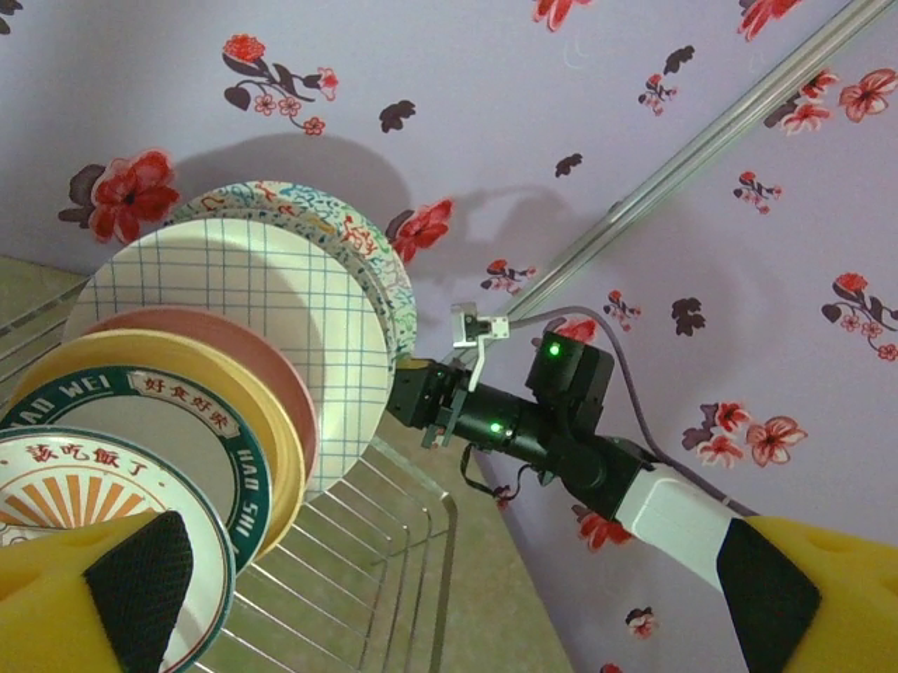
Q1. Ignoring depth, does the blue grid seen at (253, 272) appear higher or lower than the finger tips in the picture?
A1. higher

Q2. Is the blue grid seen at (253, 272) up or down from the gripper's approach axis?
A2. down

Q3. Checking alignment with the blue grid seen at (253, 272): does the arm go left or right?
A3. left

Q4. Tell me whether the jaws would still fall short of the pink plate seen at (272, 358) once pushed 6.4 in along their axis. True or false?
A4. true

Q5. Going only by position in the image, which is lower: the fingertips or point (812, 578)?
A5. point (812, 578)

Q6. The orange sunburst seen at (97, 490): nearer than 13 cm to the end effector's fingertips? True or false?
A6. false

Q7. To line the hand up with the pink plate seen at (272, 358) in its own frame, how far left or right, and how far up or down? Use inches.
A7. 5.1 left and 5.1 down

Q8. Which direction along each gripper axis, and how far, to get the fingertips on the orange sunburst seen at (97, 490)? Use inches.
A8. 8.0 left, 6.1 down and 6.1 forward

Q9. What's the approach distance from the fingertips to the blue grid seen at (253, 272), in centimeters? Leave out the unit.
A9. 34.3

